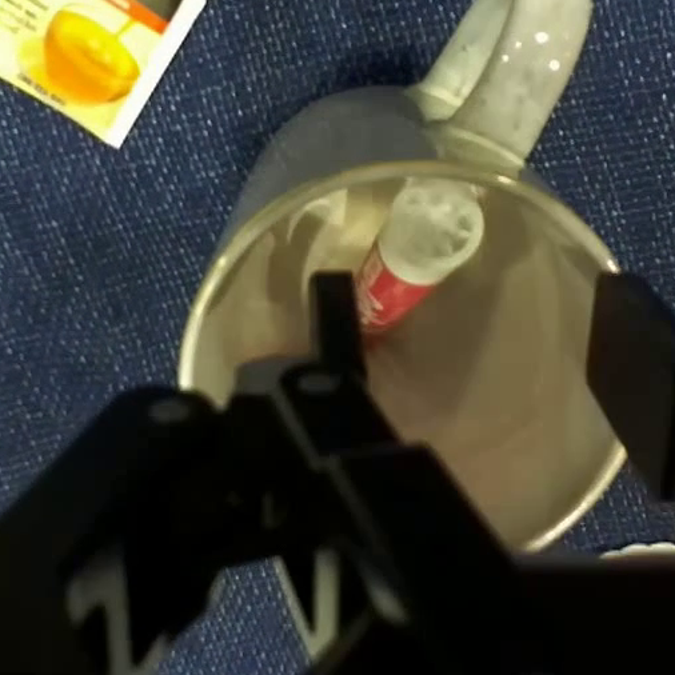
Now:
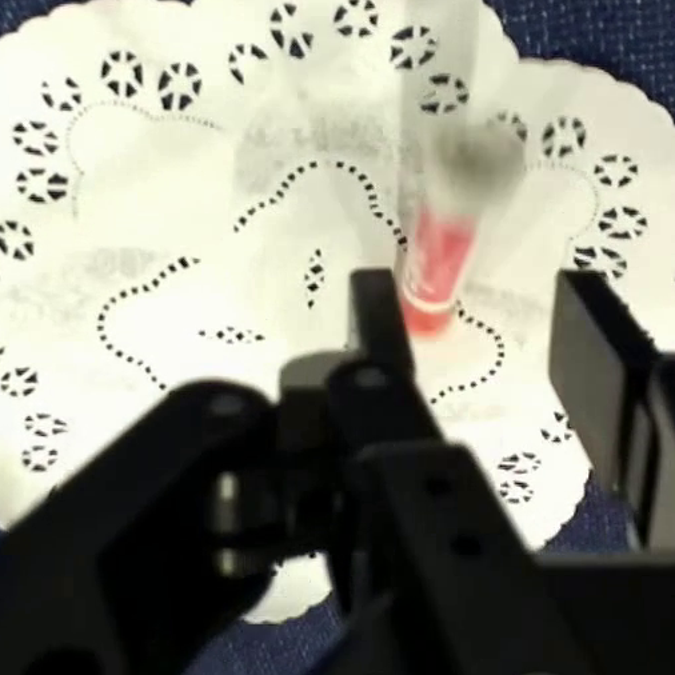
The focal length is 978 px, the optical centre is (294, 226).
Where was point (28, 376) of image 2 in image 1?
out of view
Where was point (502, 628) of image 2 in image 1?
on the gripper
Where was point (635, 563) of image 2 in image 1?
on the gripper
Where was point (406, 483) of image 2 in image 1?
on the gripper
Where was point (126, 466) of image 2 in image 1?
on the gripper
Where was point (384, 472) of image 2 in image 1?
on the gripper
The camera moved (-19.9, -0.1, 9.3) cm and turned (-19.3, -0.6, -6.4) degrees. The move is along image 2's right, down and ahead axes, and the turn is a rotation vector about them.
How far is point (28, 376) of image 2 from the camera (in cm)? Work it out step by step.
Same point in image 1: out of view, so can't triangulate
Depth ≈ 32.2 cm
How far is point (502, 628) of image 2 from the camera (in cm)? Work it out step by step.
Same point in image 1: it moves with the camera, so can't triangulate
Depth ≈ 7.6 cm
